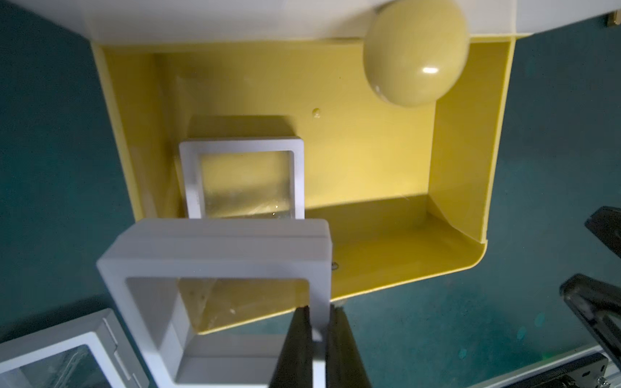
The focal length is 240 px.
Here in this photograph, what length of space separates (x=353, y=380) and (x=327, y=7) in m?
0.093

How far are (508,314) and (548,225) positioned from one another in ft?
0.333

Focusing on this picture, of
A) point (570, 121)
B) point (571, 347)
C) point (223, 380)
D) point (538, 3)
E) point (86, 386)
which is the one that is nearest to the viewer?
point (538, 3)

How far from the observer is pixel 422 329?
0.241 metres

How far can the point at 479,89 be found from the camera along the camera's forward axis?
0.455ft

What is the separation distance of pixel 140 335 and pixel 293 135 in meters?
0.123

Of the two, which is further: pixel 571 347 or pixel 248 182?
pixel 571 347

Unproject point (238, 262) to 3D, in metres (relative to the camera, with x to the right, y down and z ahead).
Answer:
(-0.022, 0.020, 0.077)

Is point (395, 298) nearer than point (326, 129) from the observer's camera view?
No

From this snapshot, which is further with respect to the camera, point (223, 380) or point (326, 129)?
point (326, 129)

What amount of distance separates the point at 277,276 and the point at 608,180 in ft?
1.219

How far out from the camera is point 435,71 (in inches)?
2.53

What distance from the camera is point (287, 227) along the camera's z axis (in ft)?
0.291

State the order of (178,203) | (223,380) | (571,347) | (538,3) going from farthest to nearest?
(571,347), (178,203), (223,380), (538,3)

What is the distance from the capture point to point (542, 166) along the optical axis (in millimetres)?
222

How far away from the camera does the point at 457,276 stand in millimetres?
234

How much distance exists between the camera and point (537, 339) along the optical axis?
0.943ft

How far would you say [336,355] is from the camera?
2.80 inches

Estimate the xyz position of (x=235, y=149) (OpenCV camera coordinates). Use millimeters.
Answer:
(-44, -25, 146)

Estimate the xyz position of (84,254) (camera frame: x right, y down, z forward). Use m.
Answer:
(-0.142, 0.036, 0.162)

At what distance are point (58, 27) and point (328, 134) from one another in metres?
0.155

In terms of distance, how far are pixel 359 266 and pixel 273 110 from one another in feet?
0.374

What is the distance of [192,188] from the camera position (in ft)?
0.483
